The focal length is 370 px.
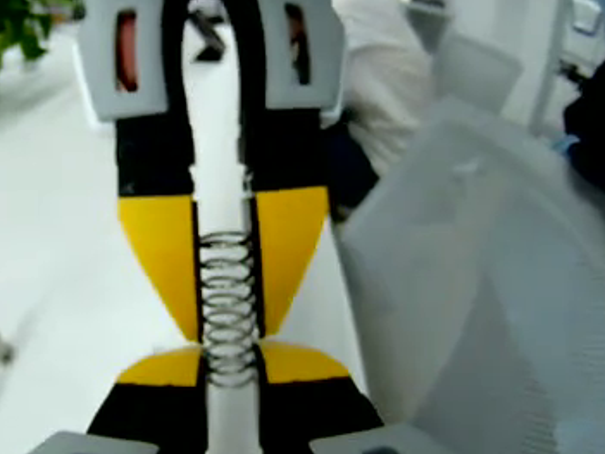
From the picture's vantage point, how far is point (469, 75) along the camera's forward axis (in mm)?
1263

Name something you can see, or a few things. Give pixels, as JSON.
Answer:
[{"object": "spring", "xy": [226, 289]}]

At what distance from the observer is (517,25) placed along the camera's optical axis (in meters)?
1.352

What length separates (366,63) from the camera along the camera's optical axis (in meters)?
0.859

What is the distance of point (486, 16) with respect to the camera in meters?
1.580

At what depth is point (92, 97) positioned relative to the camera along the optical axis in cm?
8.3

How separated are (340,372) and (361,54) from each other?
0.891 m

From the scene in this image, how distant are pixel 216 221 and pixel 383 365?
0.601 feet

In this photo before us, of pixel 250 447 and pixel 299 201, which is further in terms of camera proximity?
pixel 250 447

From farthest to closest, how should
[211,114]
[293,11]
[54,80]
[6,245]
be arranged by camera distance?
[54,80] → [211,114] → [6,245] → [293,11]

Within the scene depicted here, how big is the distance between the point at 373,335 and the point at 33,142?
441mm

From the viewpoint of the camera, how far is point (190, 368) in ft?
0.297

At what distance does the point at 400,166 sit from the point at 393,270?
0.284 ft

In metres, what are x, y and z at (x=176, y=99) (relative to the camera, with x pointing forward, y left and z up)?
(0.093, 0.034, 0.035)

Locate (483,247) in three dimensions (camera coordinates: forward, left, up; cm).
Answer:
(21.5, -11.6, -1.6)

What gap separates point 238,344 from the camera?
4.55 inches

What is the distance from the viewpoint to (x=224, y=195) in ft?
1.147

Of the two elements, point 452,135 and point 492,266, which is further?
point 452,135
